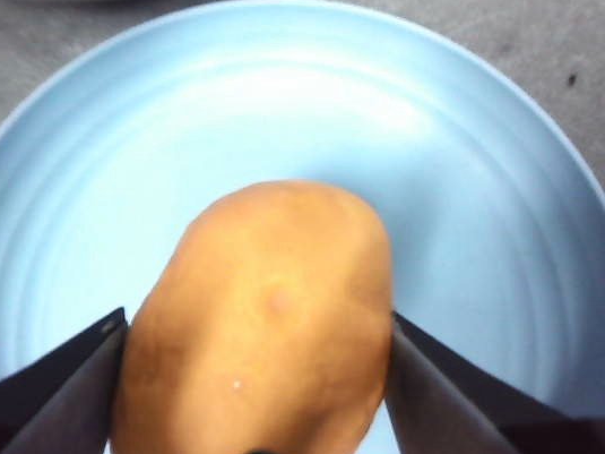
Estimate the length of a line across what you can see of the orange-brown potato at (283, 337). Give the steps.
Real size ≈ 5.9 cm
Edges: (127, 337), (390, 337)
Size in the image = 390 − 127 = 263 px
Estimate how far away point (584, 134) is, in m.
0.17
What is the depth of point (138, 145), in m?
0.17
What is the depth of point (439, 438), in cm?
9.5
